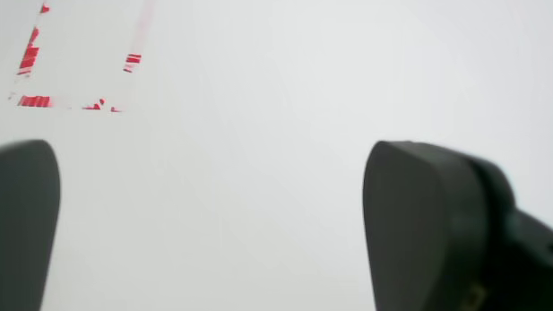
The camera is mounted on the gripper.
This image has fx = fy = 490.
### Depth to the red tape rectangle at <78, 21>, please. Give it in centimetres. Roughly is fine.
About 33 cm

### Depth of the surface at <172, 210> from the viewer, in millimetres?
About 257 mm

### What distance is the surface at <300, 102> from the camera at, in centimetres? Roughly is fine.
About 28 cm

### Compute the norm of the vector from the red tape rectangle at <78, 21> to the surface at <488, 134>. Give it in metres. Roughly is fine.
About 0.27 m

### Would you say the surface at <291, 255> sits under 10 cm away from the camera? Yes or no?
No

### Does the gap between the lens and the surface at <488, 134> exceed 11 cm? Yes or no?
Yes

